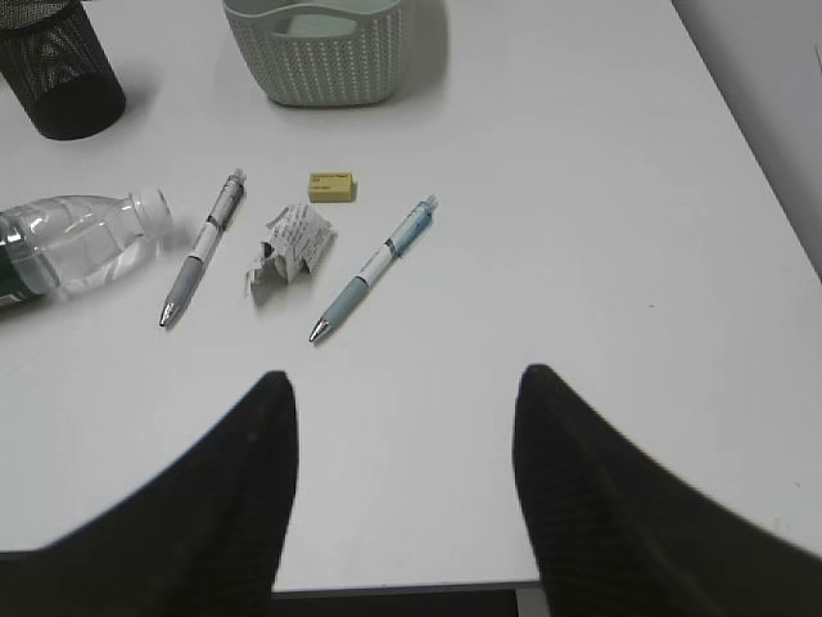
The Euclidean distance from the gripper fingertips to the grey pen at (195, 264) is 0.34 m.
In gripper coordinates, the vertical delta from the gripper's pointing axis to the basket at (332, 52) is 0.03 m up.
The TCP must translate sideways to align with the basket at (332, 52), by 0.05 m to the left.
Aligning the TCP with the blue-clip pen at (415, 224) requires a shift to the right.
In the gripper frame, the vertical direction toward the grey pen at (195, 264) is down.
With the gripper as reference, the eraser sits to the left.
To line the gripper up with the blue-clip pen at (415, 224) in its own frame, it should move 0.01 m to the right and 0.07 m down.
